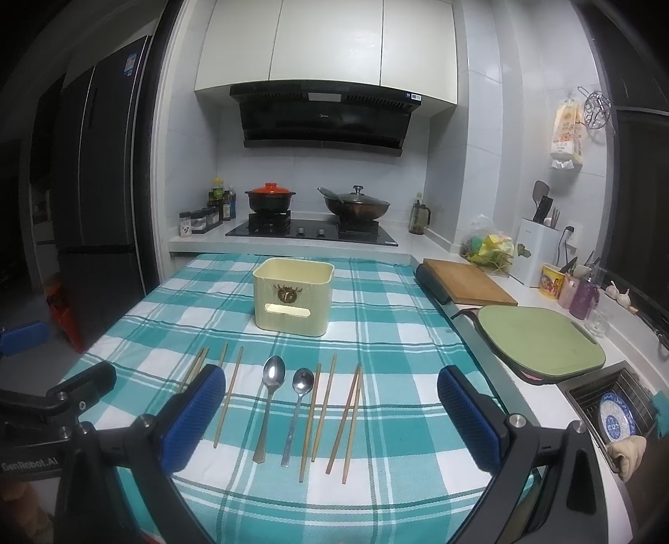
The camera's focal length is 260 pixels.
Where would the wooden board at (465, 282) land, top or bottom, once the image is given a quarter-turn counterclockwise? top
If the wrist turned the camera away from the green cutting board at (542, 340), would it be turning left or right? left
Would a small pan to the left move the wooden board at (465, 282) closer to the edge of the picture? yes
